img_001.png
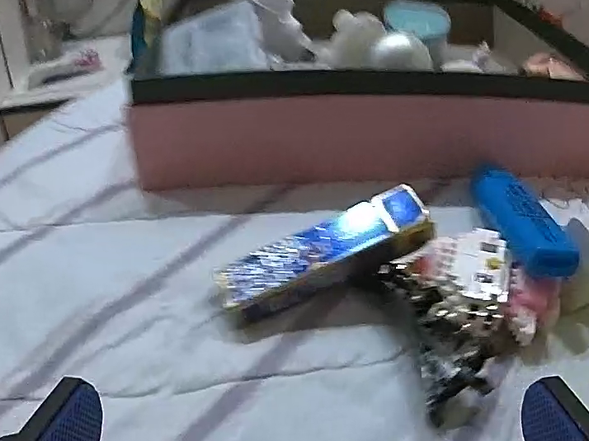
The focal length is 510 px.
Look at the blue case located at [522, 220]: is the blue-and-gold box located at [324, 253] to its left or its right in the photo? left
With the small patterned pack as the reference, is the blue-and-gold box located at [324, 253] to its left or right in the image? left
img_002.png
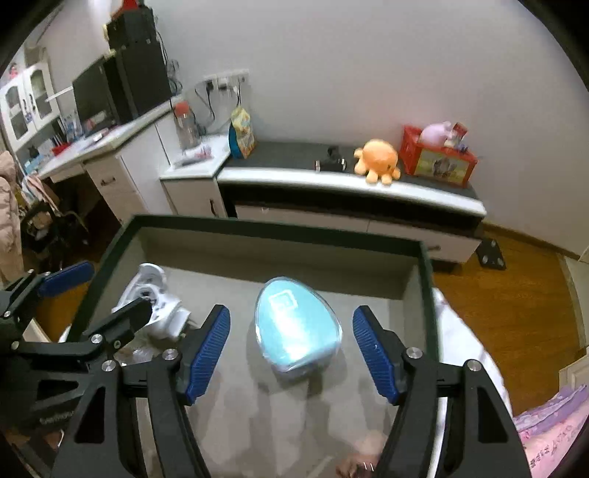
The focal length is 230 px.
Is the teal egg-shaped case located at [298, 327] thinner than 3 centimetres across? nope
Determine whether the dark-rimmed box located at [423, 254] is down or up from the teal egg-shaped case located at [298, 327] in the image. up
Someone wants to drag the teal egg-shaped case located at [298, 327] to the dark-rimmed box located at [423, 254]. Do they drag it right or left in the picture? right
